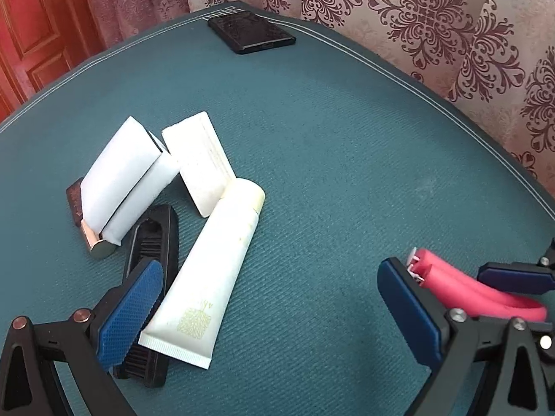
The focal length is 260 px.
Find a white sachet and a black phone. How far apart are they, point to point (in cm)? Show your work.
White sachet: pixel (199, 163), depth ~ 14.8 cm
Black phone: pixel (251, 32), depth ~ 29.8 cm
Difference in the image plane ~ 18.9 cm
Depth difference = 29.8 - 14.8 = 15.0 cm
Distance = sqrt(difference in the image plane**2 + depth difference**2) = sqrt(18.9**2 + 15.0**2) = 24.1 cm
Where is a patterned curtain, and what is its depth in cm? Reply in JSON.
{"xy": [443, 3], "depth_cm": 18.7}
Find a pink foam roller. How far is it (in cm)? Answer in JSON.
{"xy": [481, 289], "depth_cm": 9.7}
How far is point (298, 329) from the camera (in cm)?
11.5
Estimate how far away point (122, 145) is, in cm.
12.7
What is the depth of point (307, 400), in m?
0.09
